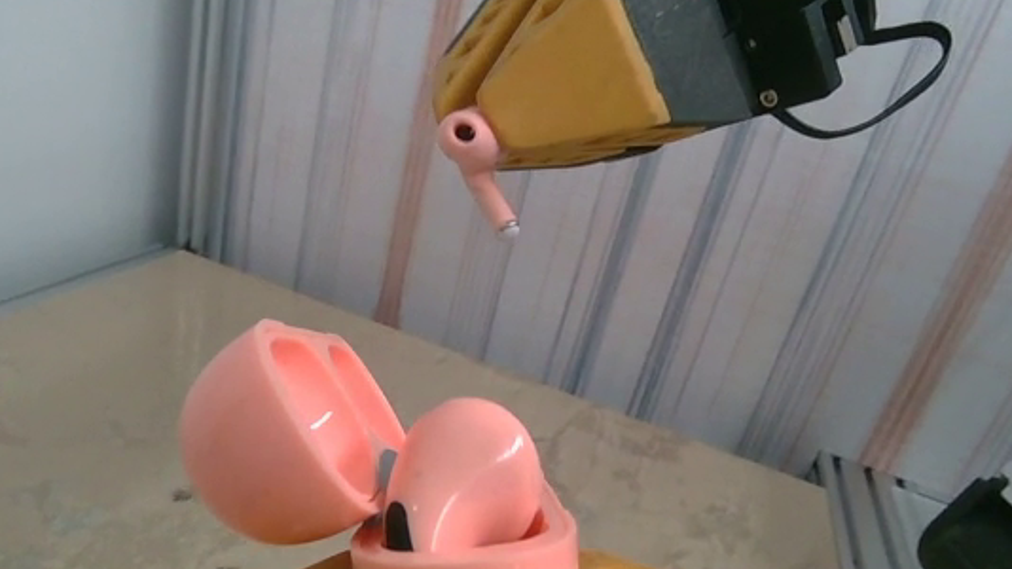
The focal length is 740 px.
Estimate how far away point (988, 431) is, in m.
0.671
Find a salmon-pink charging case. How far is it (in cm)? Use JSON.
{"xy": [287, 423], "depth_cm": 6.1}
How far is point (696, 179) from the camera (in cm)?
69.0
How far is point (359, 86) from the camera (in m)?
0.774
